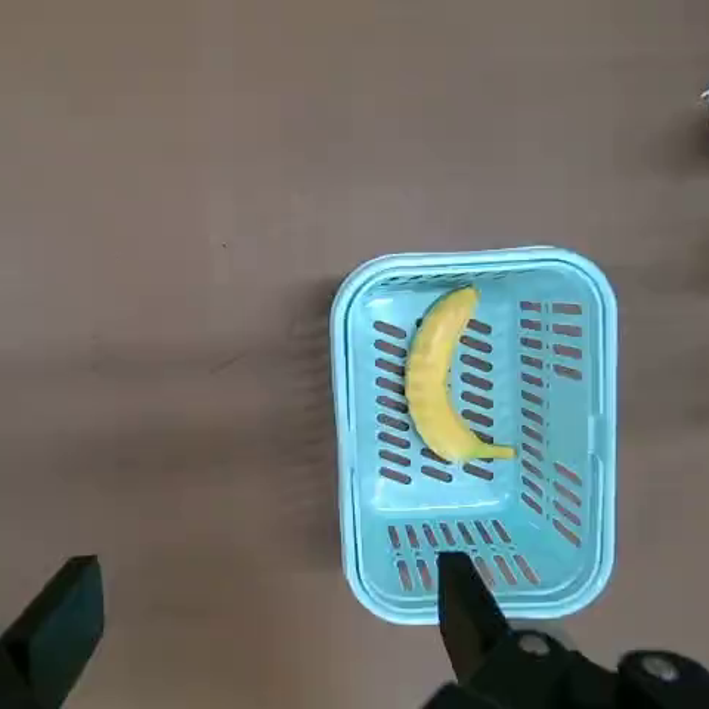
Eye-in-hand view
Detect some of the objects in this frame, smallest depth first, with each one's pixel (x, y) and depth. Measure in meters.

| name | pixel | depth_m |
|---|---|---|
| light blue plastic basket | [535, 371] | 0.499 |
| yellow banana | [433, 412] | 0.523 |

